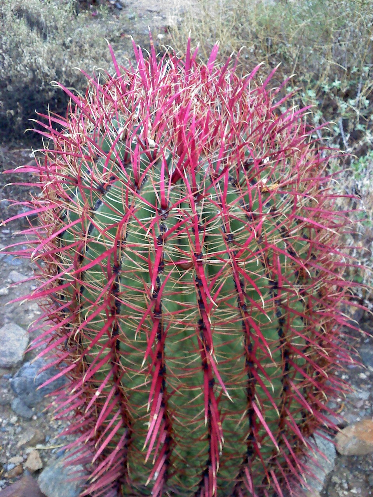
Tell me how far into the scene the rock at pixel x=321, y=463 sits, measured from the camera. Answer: Roughly 115.9 centimetres from the viewpoint.
